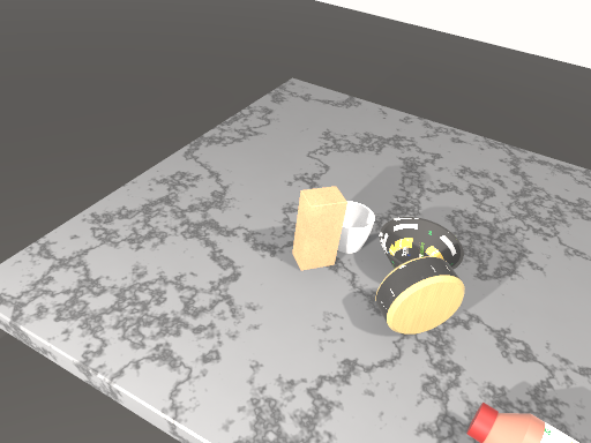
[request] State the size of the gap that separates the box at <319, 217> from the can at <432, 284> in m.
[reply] 0.083
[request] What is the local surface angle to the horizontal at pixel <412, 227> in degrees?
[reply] 58
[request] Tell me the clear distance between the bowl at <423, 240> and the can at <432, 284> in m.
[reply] 0.008
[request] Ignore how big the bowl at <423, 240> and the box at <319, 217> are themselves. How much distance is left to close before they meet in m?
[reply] 0.047
